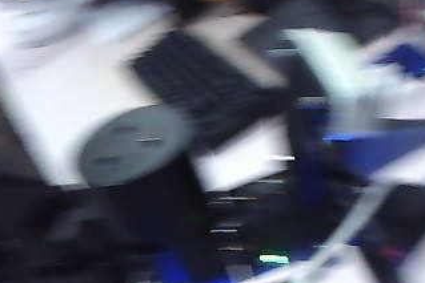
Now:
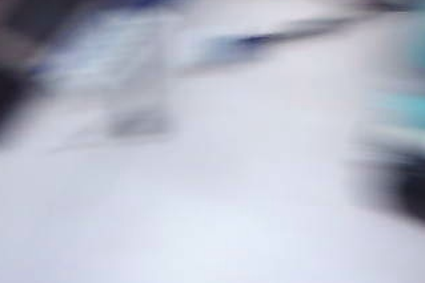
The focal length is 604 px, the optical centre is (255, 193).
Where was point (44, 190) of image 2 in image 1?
hidden
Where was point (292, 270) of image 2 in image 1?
out of view
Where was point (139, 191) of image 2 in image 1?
hidden
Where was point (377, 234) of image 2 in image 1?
out of view
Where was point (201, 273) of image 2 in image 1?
out of view
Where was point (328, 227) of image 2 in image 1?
out of view
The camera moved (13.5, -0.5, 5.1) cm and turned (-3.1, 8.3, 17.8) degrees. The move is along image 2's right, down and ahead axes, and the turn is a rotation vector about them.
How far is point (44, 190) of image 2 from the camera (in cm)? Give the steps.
Same point in image 1: hidden, so can't triangulate
Depth by eye ≈ 71.9 cm
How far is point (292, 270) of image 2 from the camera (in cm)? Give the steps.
Same point in image 1: out of view, so can't triangulate
Depth by eye ≈ 51.4 cm
